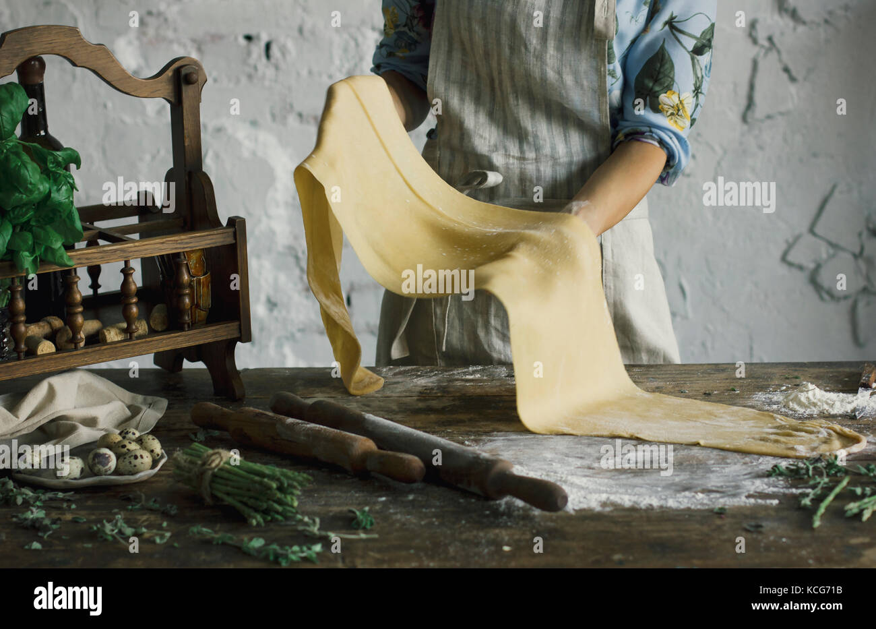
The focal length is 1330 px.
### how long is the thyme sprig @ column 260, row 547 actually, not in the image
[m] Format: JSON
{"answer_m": 0.13}

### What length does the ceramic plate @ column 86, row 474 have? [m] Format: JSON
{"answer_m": 0.16}

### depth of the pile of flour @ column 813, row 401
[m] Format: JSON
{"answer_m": 1.63}

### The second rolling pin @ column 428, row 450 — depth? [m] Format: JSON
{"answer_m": 1.43}

